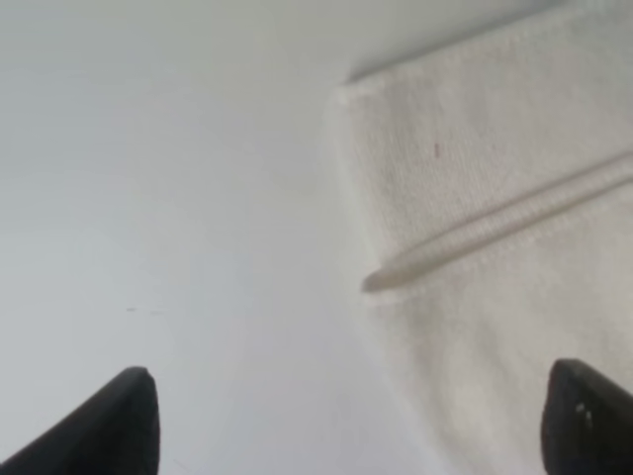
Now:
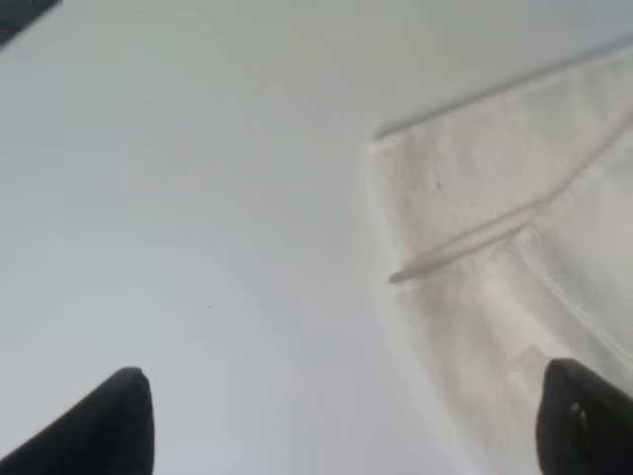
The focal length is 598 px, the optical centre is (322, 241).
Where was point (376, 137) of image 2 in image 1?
[349, 79]
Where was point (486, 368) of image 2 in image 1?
[490, 395]
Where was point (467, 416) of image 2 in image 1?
[462, 451]
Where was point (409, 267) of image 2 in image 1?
[393, 266]
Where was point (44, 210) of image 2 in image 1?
out of view
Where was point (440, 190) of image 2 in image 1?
[438, 157]
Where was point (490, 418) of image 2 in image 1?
[492, 456]
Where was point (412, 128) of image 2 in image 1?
[402, 66]
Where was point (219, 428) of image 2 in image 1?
hidden
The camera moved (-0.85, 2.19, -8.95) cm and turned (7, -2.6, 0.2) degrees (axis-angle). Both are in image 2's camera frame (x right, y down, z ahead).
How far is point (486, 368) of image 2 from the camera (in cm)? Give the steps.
In image 1: (490, 395)
Lens distortion: small
Without the rotation = (490, 395) rotated by (-7, 2.6, -0.2) degrees = (528, 478)
Shift in y = 478 - 368 = 110 px
Pixels from centre = 478 - 241 = 237 px
Depth = (focal length × move down - pixels from centre × move ahead) / shift = (598 × 2.19 - 237 × (-8.95)) / 110 = (1309.62 - (-2121.15)) / 110 = 3430.77 / 110 = 31.2 cm
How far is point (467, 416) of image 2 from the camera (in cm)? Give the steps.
In image 1: (462, 451)
Lens distortion: small
Without the rotation = (462, 451) rotated by (-7, 2.6, -0.2) degrees = (500, 540)
Shift in y = 540 - 416 = 124 px
Pixels from centre = 540 - 241 = 299 px
Depth = (focal length × move down - pixels from centre × move ahead) / shift = (598 × 2.19 - 299 × (-8.95)) / 124 = (1309.62 - (-2676.05)) / 124 = 3985.67 / 124 = 32.1 cm
